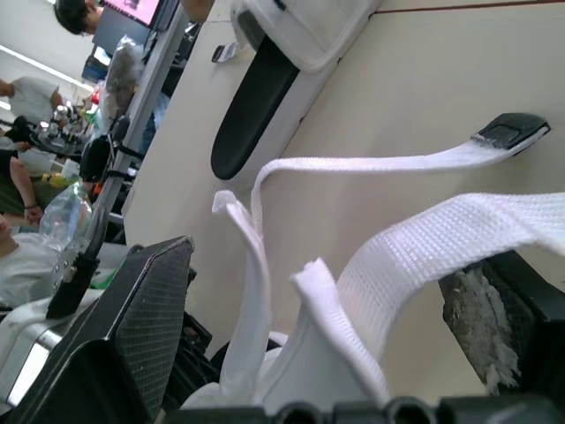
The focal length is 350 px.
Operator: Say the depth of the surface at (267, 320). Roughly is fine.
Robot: It's roughly 12cm from the lens.
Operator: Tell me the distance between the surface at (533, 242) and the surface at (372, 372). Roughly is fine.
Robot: ~4cm
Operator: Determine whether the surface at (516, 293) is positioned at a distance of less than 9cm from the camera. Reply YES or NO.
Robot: YES
